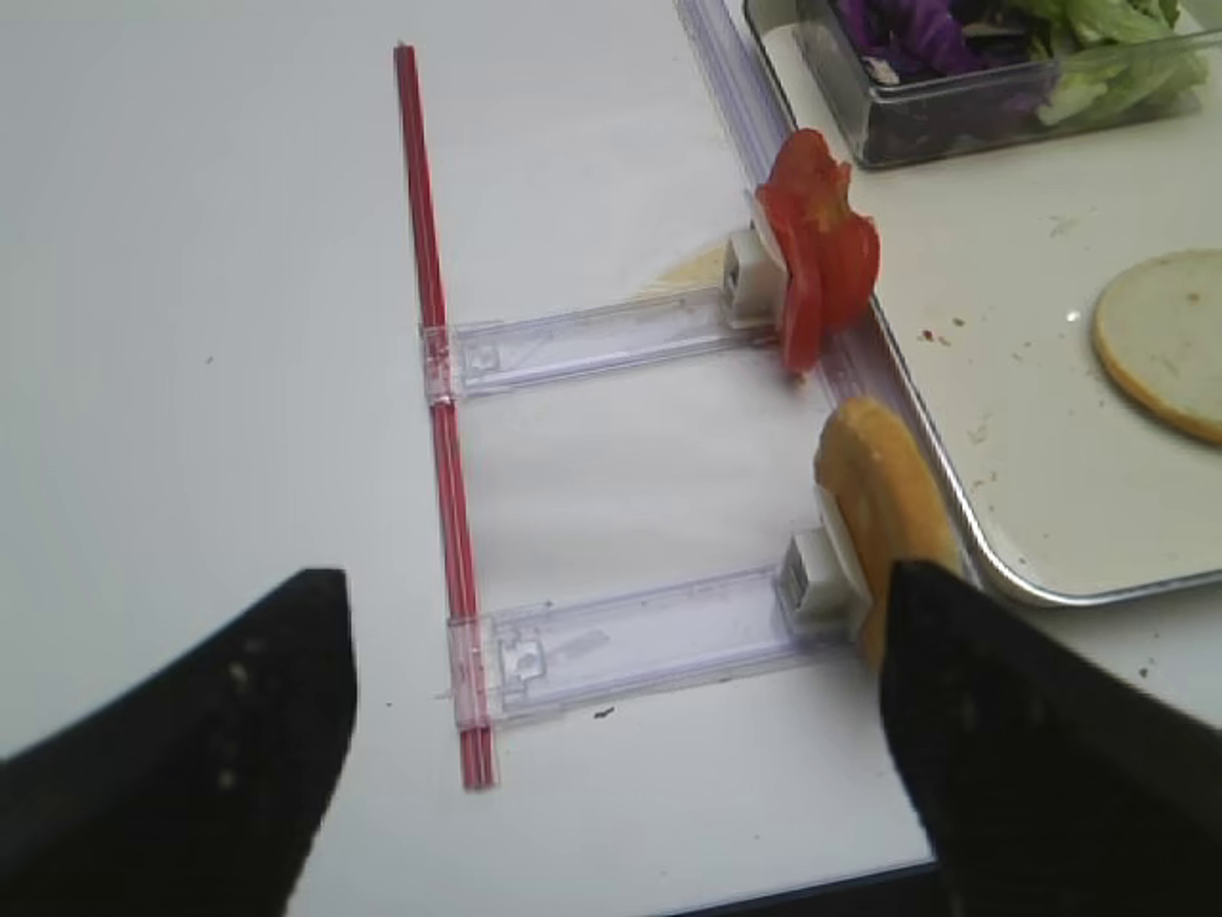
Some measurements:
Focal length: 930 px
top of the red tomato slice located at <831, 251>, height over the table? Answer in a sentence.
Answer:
Its top is 56 mm up.
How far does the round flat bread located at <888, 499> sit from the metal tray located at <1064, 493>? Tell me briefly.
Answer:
135 mm or so.
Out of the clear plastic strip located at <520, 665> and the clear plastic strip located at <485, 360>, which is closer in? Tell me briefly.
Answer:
The clear plastic strip located at <520, 665>, it seems.
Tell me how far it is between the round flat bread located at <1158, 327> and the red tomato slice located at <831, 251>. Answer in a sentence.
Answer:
They're about 139 mm apart.
